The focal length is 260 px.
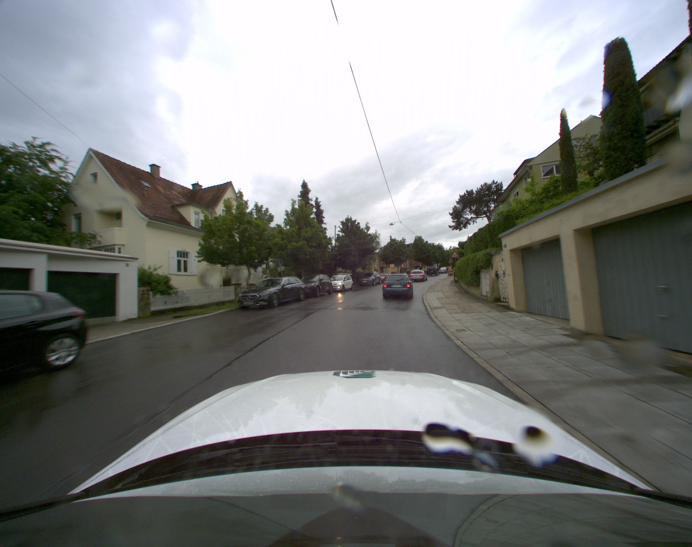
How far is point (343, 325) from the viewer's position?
7.57 metres

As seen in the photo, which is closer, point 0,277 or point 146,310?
point 0,277

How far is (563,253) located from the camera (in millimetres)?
5818

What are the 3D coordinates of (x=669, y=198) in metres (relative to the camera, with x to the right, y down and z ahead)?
(4.44, -1.01, 3.61)

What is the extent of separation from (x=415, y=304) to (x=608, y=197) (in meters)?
7.81

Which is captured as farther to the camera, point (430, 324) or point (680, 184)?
point (430, 324)

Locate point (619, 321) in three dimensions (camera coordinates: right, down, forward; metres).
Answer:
(5.04, 0.92, 4.86)

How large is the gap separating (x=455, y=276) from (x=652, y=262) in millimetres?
19437

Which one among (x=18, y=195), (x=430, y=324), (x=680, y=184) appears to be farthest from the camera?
(x=18, y=195)

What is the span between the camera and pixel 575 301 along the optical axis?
5540 mm

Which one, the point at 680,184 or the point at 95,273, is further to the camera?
the point at 95,273

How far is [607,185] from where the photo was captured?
4420 millimetres

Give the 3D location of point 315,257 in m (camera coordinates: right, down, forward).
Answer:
(-3.31, -1.37, 24.13)

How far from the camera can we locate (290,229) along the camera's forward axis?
77.5 ft

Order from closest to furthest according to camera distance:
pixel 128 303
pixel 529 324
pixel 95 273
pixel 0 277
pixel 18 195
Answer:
1. pixel 529 324
2. pixel 0 277
3. pixel 95 273
4. pixel 128 303
5. pixel 18 195

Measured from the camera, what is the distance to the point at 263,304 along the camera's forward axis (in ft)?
40.3

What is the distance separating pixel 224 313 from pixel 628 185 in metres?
12.9

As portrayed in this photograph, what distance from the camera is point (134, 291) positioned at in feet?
40.5

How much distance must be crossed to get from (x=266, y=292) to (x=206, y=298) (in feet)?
23.1

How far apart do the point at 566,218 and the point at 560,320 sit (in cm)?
245

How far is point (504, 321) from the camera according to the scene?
7.12m

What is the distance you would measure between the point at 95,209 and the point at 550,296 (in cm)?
2549

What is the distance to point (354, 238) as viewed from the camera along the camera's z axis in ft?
104
